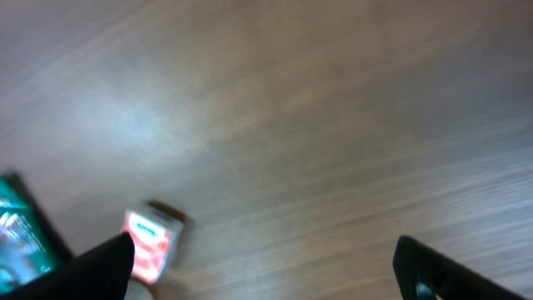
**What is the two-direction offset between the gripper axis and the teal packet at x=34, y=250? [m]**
Move 0.278 m left and 0.174 m down.

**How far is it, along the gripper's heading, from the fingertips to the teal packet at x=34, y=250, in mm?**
170 mm more.

